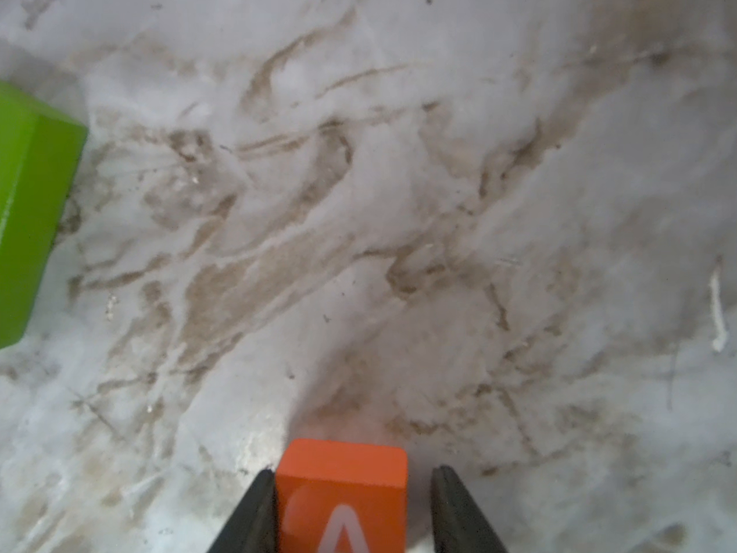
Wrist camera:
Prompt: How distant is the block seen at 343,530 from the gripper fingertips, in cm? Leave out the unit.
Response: 1.7

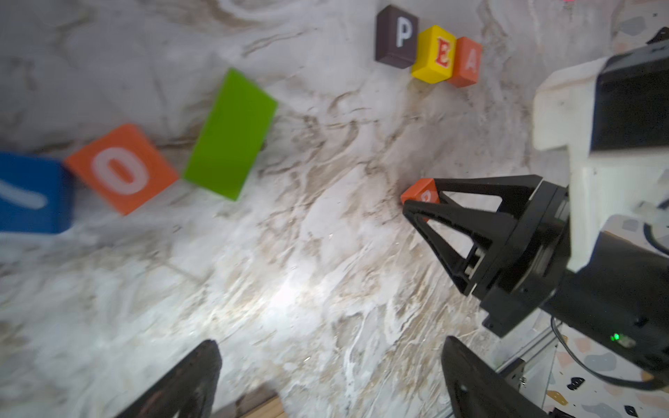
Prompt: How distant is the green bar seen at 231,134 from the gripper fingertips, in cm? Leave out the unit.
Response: 11.0

